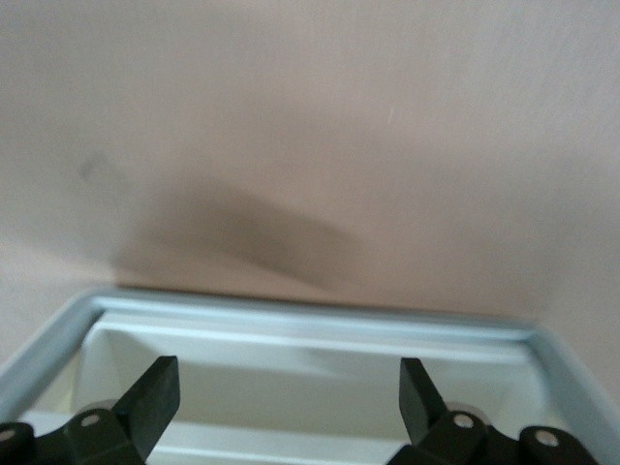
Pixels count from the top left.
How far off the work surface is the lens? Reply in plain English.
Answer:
The camera is at 18.0 cm.
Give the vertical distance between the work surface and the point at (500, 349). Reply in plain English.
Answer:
It's 2.1 cm up.
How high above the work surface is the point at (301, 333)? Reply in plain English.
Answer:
It's 2.1 cm up.
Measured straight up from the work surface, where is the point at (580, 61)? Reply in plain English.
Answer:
Its height is 0.0 cm.
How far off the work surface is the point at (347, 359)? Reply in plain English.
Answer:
Its height is 2.6 cm.
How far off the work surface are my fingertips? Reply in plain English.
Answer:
The drop is 6.9 cm.
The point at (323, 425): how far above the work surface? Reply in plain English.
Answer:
It's 2.3 cm up.
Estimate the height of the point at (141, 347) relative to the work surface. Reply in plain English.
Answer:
It's 3.0 cm up.
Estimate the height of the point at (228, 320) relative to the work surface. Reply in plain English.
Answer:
It's 1.8 cm up.
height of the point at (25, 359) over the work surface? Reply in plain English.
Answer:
Its height is 6.5 cm.
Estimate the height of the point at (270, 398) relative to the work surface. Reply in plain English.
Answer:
Its height is 2.5 cm.
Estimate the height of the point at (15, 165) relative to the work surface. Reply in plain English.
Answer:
Its height is 0.0 cm.
